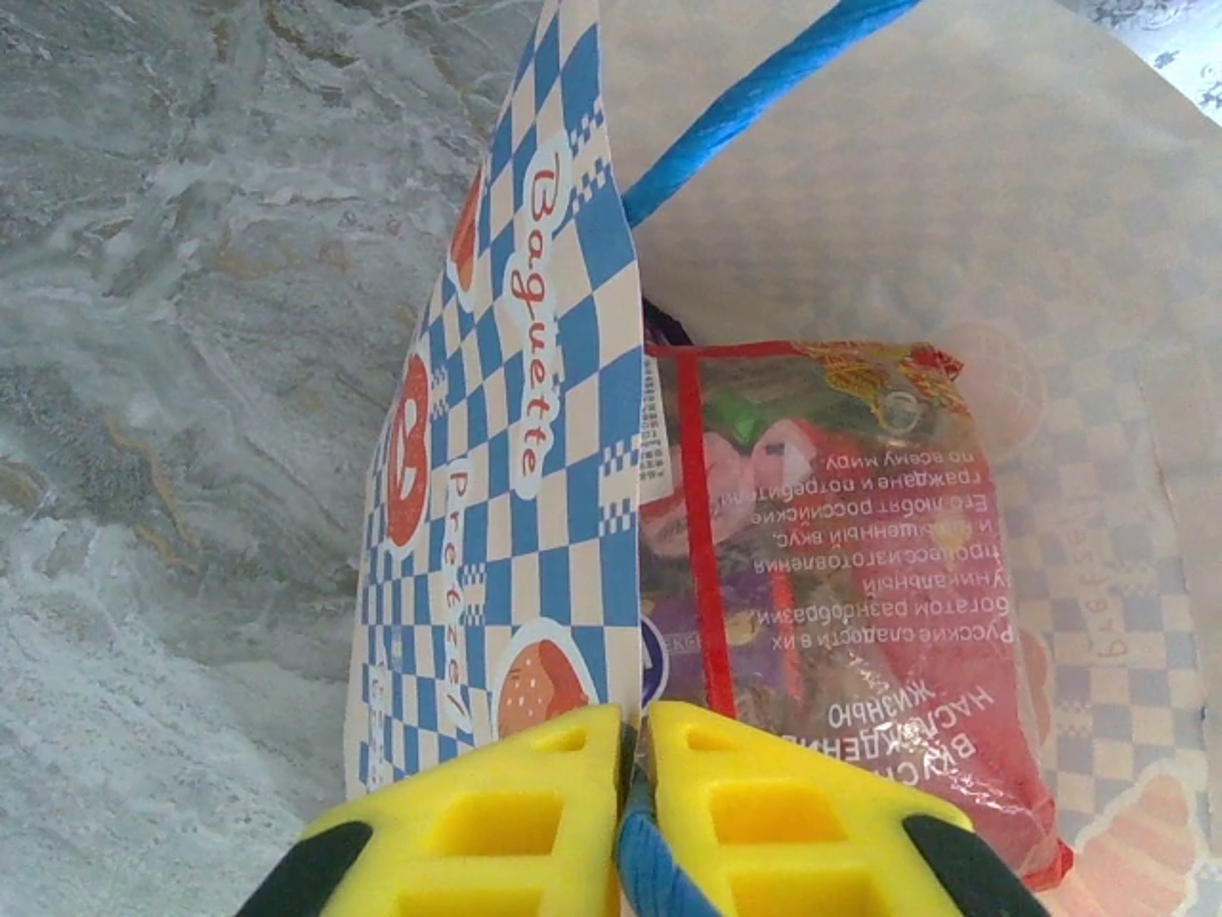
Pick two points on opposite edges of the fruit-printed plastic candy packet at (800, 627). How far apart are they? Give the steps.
Physical span ≈ 9.9 cm
Endpoints: (664, 656), (1008, 585)
Span in the image = √((1008 - 664)² + (656 - 585)²) = 351 px
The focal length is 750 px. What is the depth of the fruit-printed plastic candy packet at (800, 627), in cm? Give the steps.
Distance = focal length × physical span / span in the image = 750 × 9.9 / 351 = 21.2 cm
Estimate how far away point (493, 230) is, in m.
0.136
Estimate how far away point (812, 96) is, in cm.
20.9
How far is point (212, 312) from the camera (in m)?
0.327
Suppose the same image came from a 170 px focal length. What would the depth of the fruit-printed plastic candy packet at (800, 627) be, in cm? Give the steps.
Distance = focal length × physical span / span in the image = 170 × 9.9 / 351 = 4.8 cm
